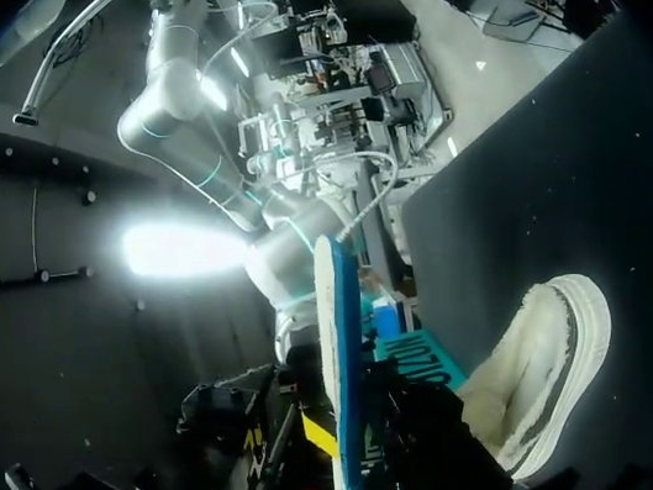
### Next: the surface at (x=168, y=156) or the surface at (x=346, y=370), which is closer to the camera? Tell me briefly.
The surface at (x=346, y=370), it seems.

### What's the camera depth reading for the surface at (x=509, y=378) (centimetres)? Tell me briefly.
16.5cm from the camera.

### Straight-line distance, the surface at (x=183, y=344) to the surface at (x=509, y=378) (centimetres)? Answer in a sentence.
It's about 262.6cm.

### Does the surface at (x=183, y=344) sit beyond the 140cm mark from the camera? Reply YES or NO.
YES

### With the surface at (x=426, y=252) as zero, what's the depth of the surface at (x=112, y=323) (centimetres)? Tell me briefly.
Close to 82.3cm.

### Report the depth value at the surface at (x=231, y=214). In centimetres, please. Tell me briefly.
Close to 66.6cm.

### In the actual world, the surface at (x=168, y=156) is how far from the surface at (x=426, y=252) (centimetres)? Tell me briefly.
About 59.7cm.

